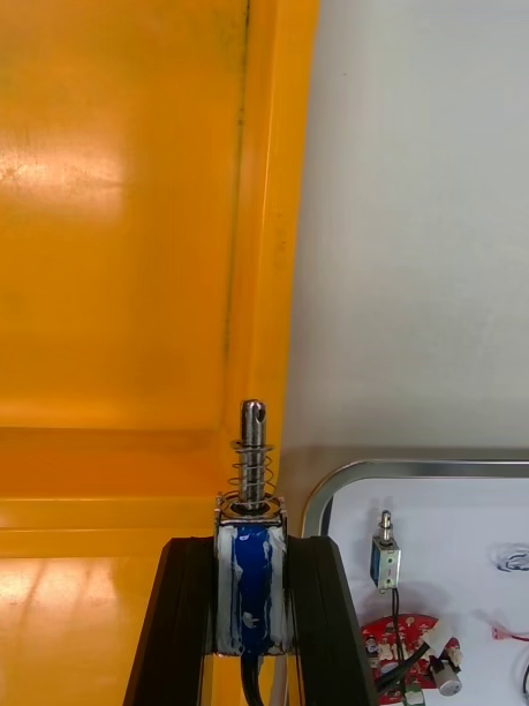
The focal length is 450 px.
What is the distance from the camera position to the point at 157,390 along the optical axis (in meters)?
0.260

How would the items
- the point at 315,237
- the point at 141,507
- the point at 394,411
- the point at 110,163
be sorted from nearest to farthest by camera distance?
the point at 141,507, the point at 110,163, the point at 315,237, the point at 394,411

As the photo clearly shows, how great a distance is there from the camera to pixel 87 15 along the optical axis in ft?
0.693

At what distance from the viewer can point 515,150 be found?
10.33 inches

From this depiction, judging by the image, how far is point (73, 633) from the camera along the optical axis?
11.25 inches

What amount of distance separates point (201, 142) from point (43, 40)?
8.8 centimetres

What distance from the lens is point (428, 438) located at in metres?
0.296

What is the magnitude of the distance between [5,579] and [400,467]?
0.801 feet

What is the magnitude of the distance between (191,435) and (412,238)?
17.4 centimetres

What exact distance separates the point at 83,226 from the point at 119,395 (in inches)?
3.71

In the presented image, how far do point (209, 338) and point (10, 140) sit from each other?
0.143 m

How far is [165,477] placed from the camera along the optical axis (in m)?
0.223

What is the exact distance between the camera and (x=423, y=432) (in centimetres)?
29.4

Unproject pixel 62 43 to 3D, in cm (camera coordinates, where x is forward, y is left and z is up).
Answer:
(21.3, 9.9, 15.2)

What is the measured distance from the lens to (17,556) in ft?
0.658

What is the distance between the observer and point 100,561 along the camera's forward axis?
278 millimetres

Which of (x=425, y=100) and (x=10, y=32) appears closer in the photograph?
(x=10, y=32)

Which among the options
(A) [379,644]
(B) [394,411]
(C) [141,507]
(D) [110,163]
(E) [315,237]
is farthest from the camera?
(A) [379,644]

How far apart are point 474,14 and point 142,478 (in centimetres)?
30.1

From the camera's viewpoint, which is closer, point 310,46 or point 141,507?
point 310,46

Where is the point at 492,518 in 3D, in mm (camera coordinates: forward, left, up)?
(318, -157, -114)

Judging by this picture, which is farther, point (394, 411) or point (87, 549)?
point (394, 411)

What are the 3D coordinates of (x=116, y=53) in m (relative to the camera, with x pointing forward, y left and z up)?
(0.217, 0.074, 0.150)
